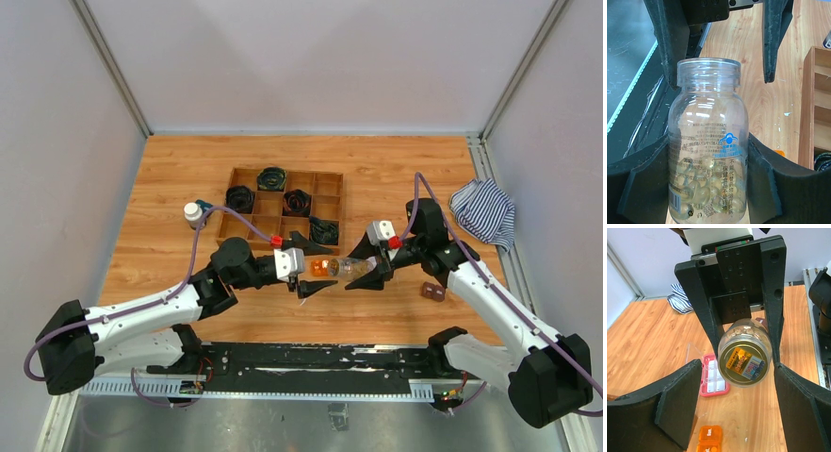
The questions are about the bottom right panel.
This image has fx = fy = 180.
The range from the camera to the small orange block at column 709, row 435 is 326 mm.
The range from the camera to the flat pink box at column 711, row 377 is 430 mm.
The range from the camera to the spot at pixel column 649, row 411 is 71 mm.
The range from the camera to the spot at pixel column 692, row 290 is 173 mm.
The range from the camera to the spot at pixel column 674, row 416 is 97 mm.
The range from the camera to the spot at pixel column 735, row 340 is 136 mm.
